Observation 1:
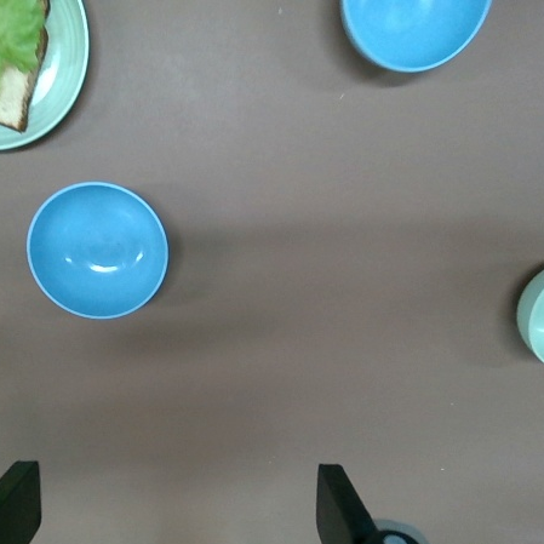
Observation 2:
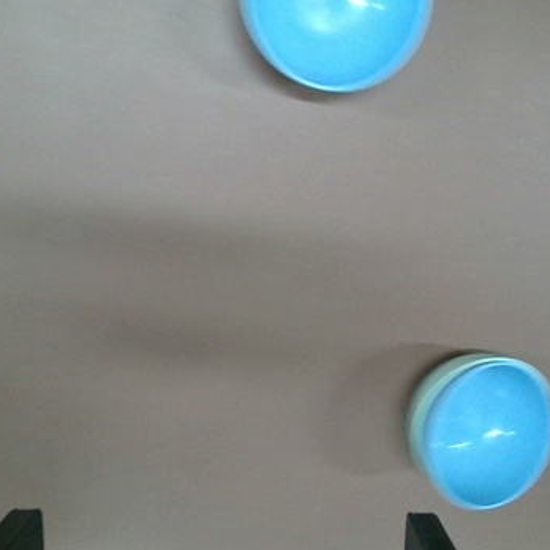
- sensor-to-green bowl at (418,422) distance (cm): 56.5
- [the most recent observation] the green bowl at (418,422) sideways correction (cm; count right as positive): +15.0
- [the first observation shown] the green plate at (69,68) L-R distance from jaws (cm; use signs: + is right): -12.4
